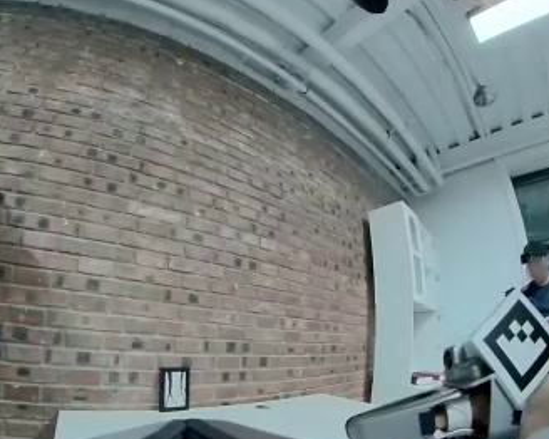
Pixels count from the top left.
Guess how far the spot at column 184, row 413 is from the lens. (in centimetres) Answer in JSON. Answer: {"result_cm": 62.4}
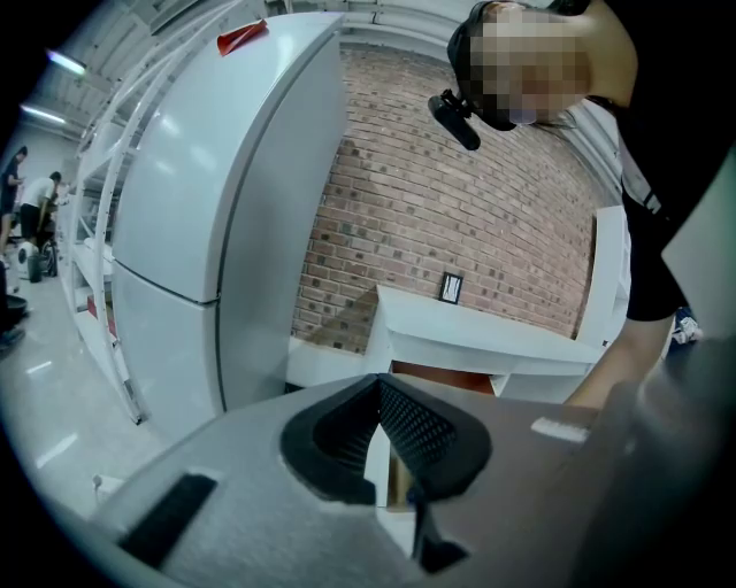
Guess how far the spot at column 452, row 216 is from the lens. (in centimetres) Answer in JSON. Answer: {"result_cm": 81.7}
